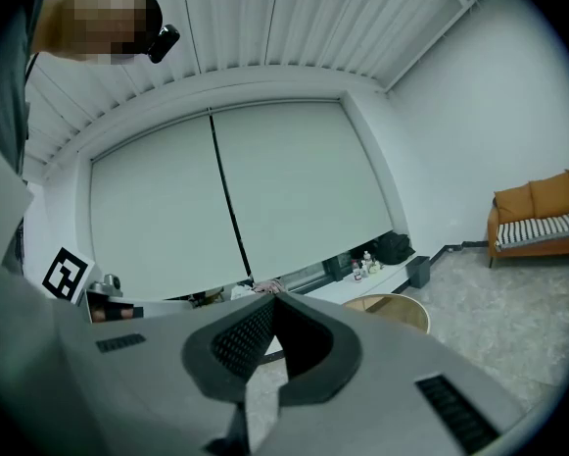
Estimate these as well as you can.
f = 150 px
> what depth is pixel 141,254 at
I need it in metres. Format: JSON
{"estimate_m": 1.06}
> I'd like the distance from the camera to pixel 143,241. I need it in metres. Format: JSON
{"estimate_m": 1.07}
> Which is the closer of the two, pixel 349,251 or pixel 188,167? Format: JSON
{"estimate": "pixel 188,167"}
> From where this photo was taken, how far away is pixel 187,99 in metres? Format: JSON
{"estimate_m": 1.05}
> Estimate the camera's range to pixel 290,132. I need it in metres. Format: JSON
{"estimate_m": 1.46}
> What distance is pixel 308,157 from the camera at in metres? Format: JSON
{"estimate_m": 1.48}
